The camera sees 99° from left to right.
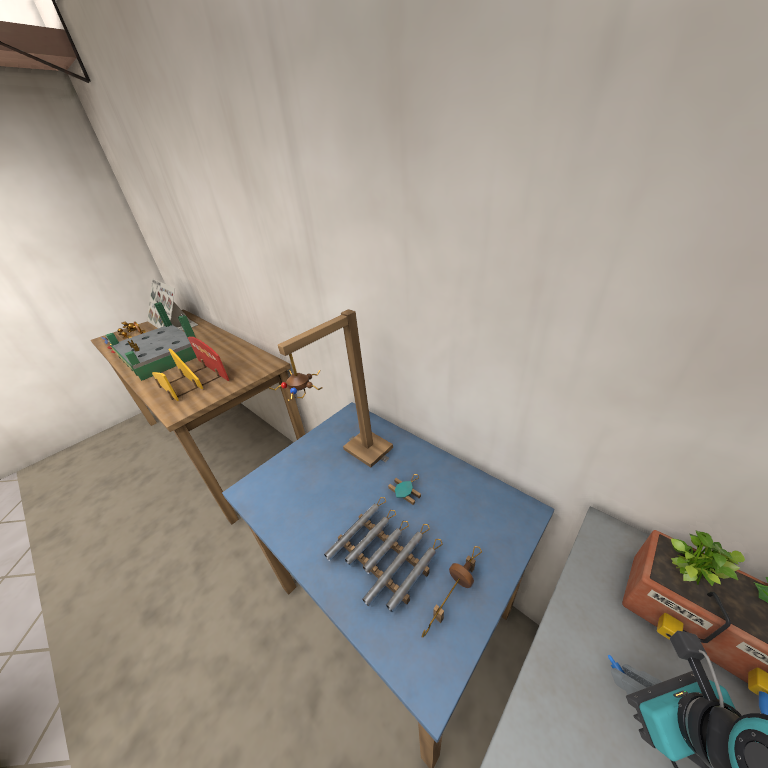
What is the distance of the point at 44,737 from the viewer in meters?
1.130

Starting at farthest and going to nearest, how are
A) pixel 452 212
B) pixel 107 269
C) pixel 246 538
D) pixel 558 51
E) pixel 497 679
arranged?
1. pixel 107 269
2. pixel 246 538
3. pixel 497 679
4. pixel 452 212
5. pixel 558 51

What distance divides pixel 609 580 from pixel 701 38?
91.2cm

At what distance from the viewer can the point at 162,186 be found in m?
1.687

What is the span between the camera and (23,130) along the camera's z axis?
177.1 cm

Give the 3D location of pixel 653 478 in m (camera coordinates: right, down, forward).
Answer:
(0.590, 0.207, 0.708)

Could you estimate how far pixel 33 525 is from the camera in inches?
72.87

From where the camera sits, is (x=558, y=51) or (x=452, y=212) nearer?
(x=558, y=51)

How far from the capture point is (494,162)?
2.048 ft

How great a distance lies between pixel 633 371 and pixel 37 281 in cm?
302.0

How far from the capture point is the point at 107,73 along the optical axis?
150.2cm

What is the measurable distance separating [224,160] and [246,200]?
0.154 meters

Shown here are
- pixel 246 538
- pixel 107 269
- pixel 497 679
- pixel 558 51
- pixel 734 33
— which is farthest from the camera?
pixel 107 269

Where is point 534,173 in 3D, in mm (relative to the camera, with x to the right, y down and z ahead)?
(275, -384, 590)

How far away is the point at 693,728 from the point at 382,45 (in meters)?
1.185

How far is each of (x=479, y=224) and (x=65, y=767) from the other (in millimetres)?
2076

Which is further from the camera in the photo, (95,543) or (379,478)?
(95,543)

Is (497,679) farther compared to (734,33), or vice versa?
(497,679)

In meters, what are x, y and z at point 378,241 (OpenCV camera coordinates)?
(-0.015, -0.399, 0.906)

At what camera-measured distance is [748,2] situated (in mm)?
375

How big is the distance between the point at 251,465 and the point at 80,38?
2296 millimetres

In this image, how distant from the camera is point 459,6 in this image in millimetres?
549

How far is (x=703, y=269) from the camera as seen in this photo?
0.503m
